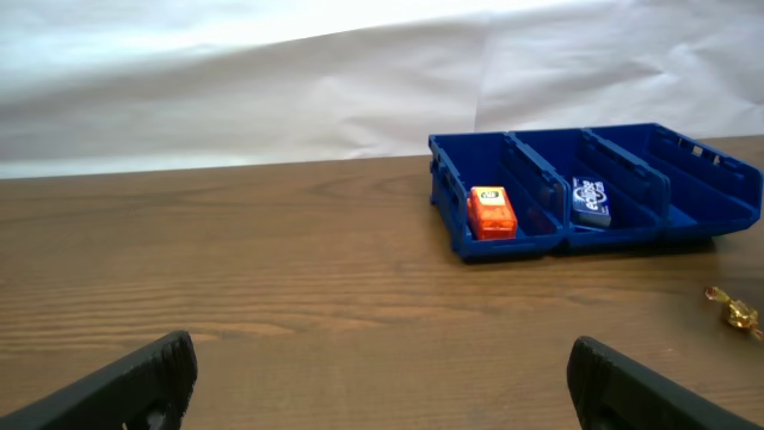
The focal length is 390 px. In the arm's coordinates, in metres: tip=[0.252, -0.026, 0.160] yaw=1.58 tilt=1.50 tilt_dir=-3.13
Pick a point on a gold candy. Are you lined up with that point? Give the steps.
Gold candy: at (741, 314)
Going straight down, the gripper lands: below the picture
Offset right in the picture ≈ 0.281 m
Offset up in the picture ≈ 0.178 m
Picture right, in the arm's axes = (cos(yaw), sin(yaw)) = (cos(1.58), sin(1.58)) = (-0.009, 1.000)
Picture up, in the arm's axes = (-sin(yaw), cos(yaw)) = (-1.000, -0.009)
Move = offset right × picture right + offset up × picture up = 0.281 × (-0.009, 1.000) + 0.178 × (-1.000, -0.009) = (-0.181, 0.279) m
Goal = tip + move = (0.252, -0.026) + (-0.181, 0.279) = (0.071, 0.253) m
Length of the move = √((-0.181)² + 0.279²) = 0.333 m
Lined up (within 0.02 m)? 0.333 ≥ 0.02, so no
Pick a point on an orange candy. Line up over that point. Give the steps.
Orange candy: at (490, 207)
Going straight down, the gripper lands: below the picture
Offset right in the picture ≈ 0.098 m
Offset up in the picture ≈ 0.283 m
Picture right, in the arm's axes = (cos(yaw), sin(yaw)) = (cos(1.58), sin(1.58)) = (-0.009, 1.000)
Picture up, in the arm's axes = (-sin(yaw), cos(yaw)) = (-1.000, -0.009)
Move = offset right × picture right + offset up × picture up = 0.098 × (-0.009, 1.000) + 0.283 × (-1.000, -0.009) = (-0.284, 0.095) m
Goal = tip + move = (0.252, -0.026) + (-0.284, 0.095) = (-0.032, 0.069) m
Length of the move = √((-0.284)² + 0.095²) = 0.299 m
Lined up before moving (within 0.02 m)? 0.299 ≥ 0.02, so no
